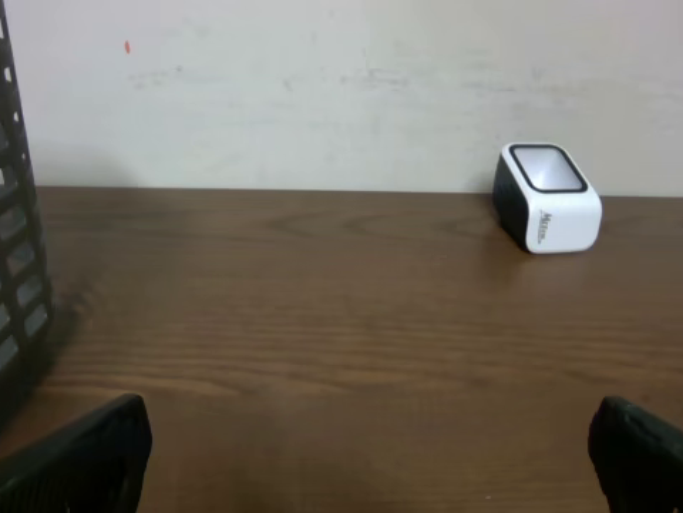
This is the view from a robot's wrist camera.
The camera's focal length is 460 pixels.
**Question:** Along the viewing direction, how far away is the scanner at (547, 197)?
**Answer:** 47.0 centimeters

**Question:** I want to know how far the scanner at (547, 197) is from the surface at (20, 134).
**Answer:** 44.3 centimeters

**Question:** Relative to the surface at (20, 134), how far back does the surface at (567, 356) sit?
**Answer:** 9.2 centimeters

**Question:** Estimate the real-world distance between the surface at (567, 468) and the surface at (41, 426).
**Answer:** 32.9 centimeters

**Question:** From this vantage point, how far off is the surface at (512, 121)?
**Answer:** 58.6 centimeters

